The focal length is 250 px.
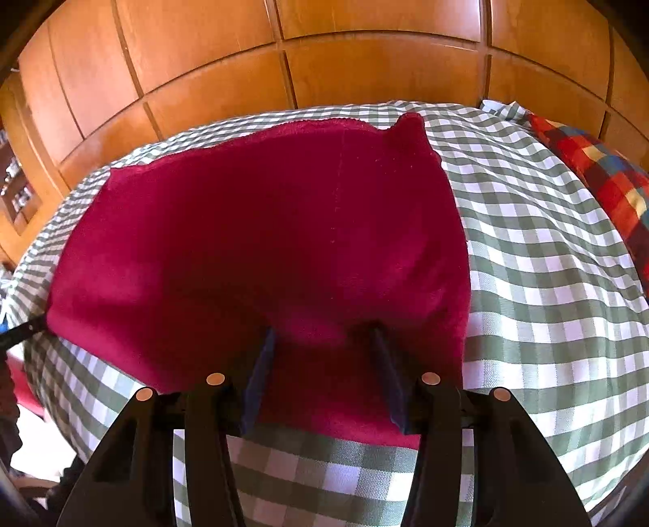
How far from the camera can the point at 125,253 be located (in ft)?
0.50

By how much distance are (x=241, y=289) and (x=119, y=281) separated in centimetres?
11.0

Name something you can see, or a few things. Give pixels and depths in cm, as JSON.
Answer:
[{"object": "wooden panelled wall", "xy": [324, 61], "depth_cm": 34.4}]

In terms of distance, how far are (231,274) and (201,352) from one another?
1.86 inches

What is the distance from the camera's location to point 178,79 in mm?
373

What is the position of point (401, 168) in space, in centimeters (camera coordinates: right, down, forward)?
(5.1, -6.8, 15.0)

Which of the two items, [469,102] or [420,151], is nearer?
[420,151]

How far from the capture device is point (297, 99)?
417 mm

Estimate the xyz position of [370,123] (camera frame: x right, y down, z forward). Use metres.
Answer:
(0.062, -0.201, 0.293)

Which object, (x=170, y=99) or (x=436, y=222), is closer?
(x=436, y=222)

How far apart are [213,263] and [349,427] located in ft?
0.38

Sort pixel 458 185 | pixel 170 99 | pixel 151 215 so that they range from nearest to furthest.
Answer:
pixel 151 215 < pixel 458 185 < pixel 170 99

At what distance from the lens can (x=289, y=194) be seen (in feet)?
0.50

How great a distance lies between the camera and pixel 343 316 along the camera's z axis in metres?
0.12

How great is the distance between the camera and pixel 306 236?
140 millimetres

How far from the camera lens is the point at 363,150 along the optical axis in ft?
0.52

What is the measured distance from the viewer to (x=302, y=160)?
0.16m

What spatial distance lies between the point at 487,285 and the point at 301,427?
0.13m
